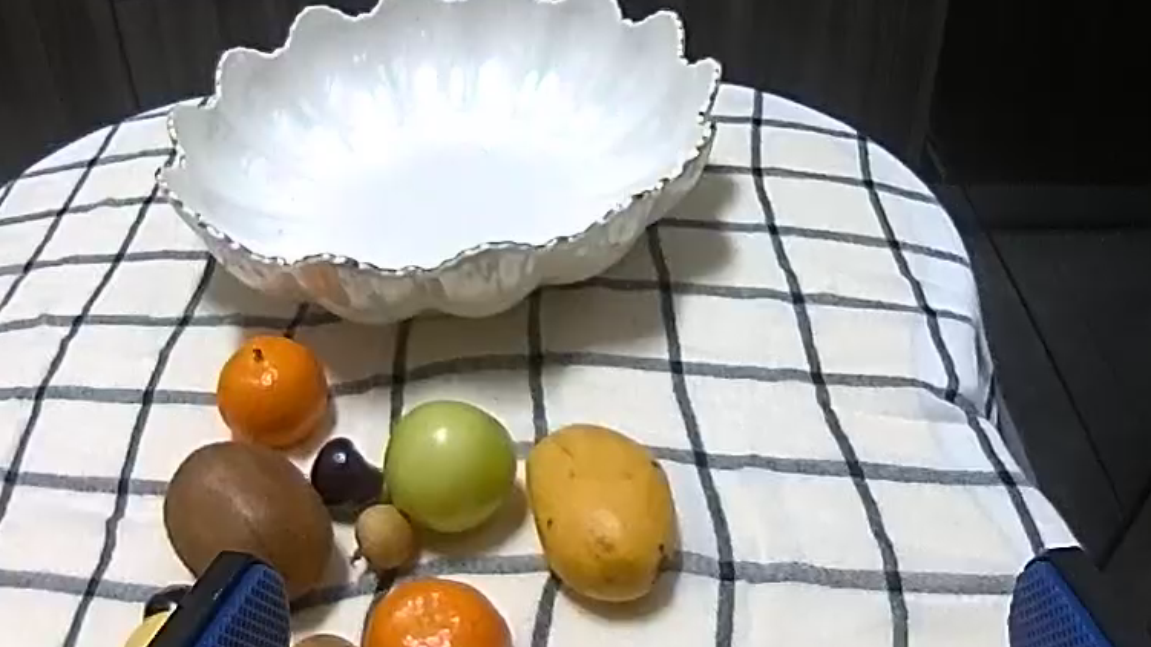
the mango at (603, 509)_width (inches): 2
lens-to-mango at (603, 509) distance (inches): 12
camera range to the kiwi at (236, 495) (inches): 12
